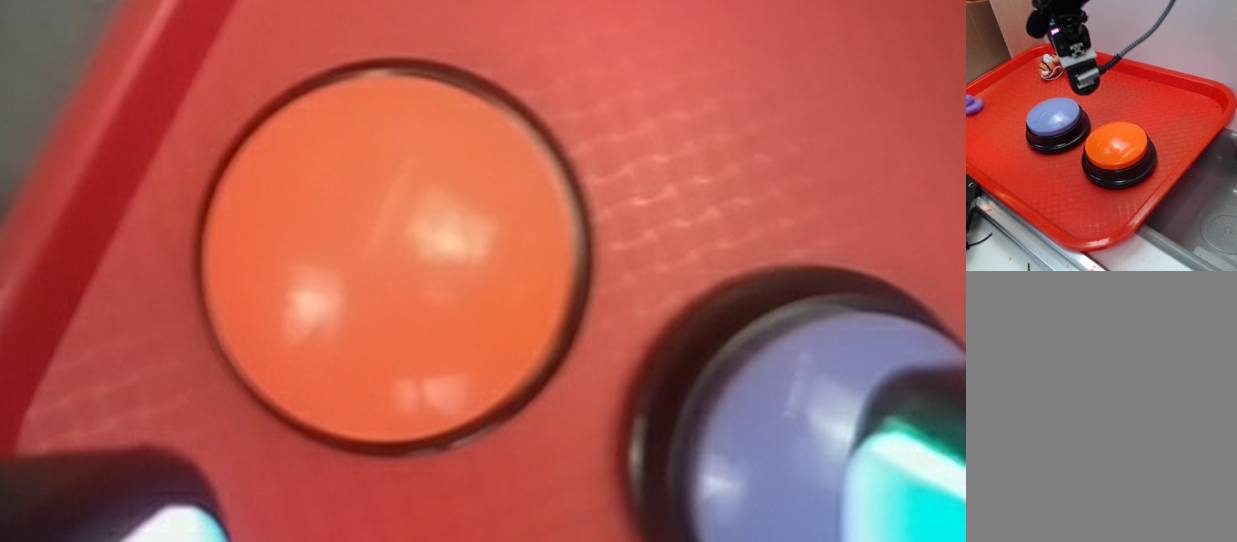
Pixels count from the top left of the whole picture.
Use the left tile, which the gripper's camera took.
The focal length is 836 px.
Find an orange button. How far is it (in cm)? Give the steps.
Position in the image: (395, 255)
Edge pixels: (200, 255), (588, 255)
Apparent size = 588 - 200 = 388 px
Actual size ≈ 7.3 cm
Depth = focal length * actual size / apparent size = 836 * 7.3 / 388 = 15.7 cm
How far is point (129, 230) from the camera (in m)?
0.183
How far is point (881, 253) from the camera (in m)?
0.206
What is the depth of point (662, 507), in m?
0.173
